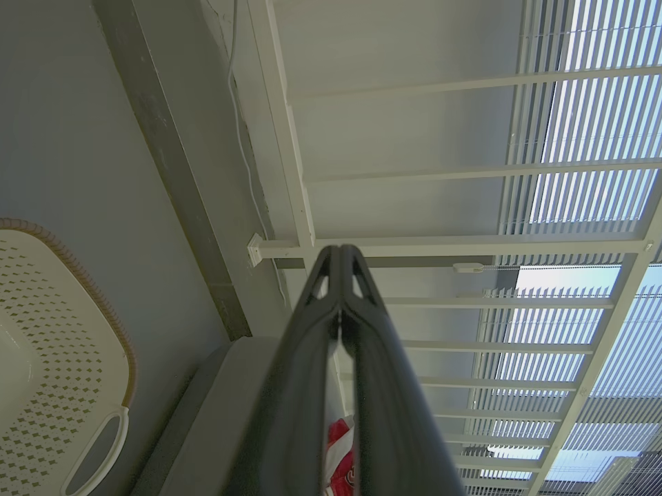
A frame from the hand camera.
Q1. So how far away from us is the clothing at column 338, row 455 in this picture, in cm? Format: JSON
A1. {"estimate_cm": 59.3}

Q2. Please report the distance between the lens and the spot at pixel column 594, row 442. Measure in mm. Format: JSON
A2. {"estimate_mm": 1518}

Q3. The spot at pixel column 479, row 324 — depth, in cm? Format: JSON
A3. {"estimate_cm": 115.8}

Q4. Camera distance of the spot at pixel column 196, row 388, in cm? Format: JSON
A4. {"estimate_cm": 70.9}

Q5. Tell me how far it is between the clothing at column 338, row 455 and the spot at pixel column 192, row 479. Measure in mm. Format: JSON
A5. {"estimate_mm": 245}

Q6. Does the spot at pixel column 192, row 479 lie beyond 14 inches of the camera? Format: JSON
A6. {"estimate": true}

